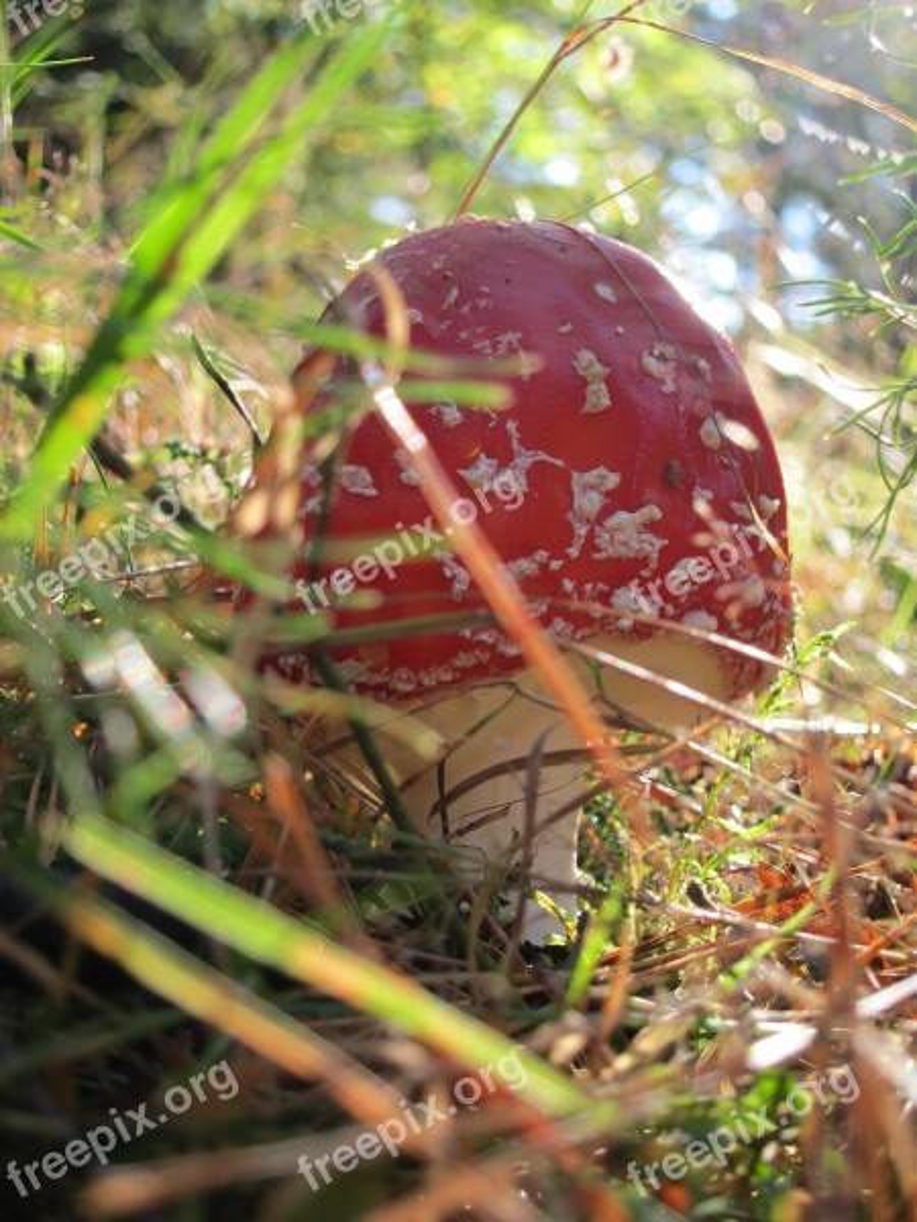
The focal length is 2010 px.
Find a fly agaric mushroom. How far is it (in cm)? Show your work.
Position in the image: (559, 512)
Edge pixels: (528, 933), (577, 231)
Span in the image = sqrt((577 - 528)**2 + (933 - 231)**2) = 704 px
True span ~ 10.5 cm
Depth = focal length * true span / span in the image = 2010 * 10.5 / 704 = 30.0 cm
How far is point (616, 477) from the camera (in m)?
0.297
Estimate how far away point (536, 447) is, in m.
0.296
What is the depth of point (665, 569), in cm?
29.8
